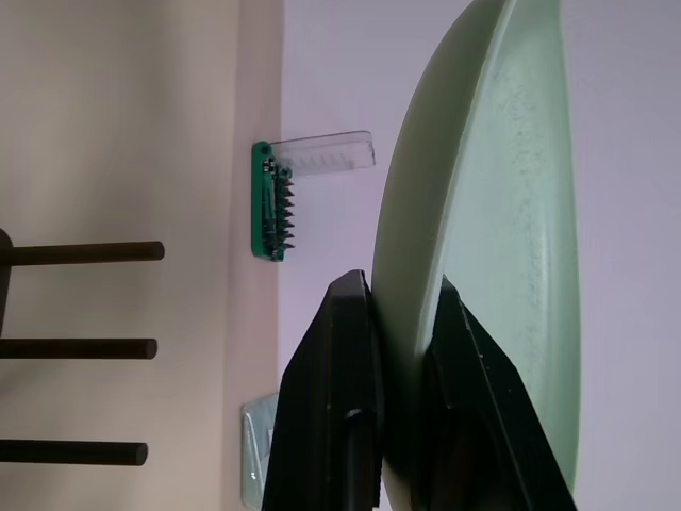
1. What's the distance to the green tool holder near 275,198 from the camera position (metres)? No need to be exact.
0.57 metres
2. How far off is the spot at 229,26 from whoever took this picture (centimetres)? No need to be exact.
50 centimetres
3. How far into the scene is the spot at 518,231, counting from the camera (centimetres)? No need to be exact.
19 centimetres
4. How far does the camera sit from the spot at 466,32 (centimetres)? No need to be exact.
8 centimetres
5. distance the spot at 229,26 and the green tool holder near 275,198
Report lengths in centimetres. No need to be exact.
22 centimetres
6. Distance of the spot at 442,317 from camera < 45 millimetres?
no
